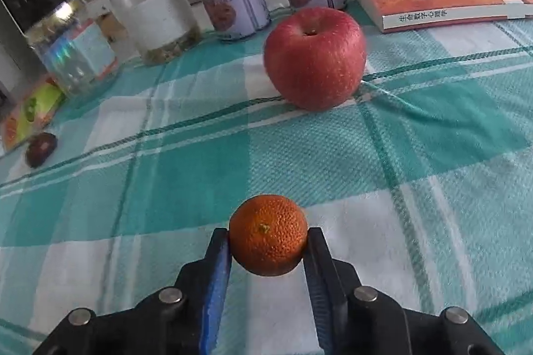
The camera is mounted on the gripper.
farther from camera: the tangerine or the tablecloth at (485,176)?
the tablecloth
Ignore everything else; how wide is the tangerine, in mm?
~31 millimeters
